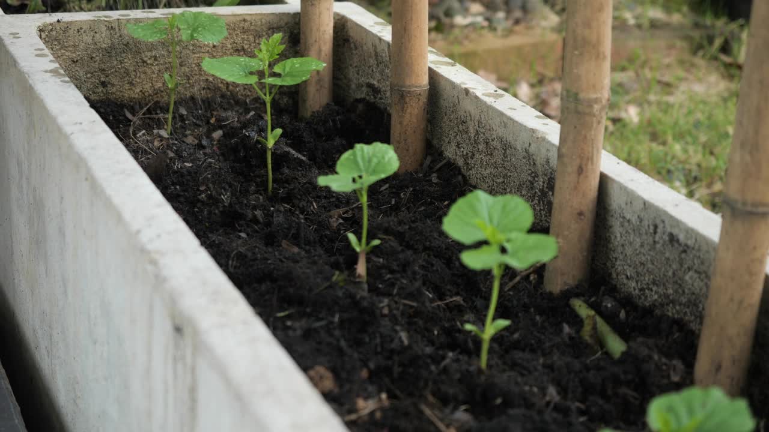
Lengthwise, the young plant stem @ x=269, y=133 comes in at around 5.2 inches.
The estimated width of the small plant sprout @ x=497, y=248 is 3.3 inches.
The young plant stem @ x=269, y=133 has a depth from the camera of 55.5 inches.
Of the small plant sprout @ x=497, y=248 and the round green leaf @ x=486, y=216, the one you would call bigger is the small plant sprout.
